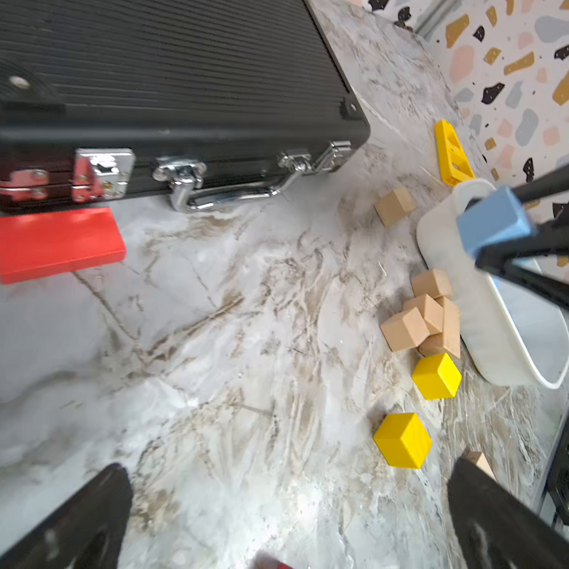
left or right to line up w/ the ribbed black case @ (214,81)?
=> Left
How much do I need to move up or down, in my own frame, to center the gripper on the ribbed black case @ (214,81)?
=> Up by 111 millimeters
Horizontal alignment with the red block @ (40,245) requires moving which way, left or right?
=> Left
Work out whether, in its camera frame, the gripper shifts up or down to point straight at the red block @ (40,245).
=> Up
How far should the end effector advance along its axis to be level with the red block @ (40,245)?
=> 100 millimeters
Question for the scene: gripper goes 320 millimeters ahead in its facing direction — is the ribbed black case @ (214,81) still beyond it? Return a boolean.
=> False
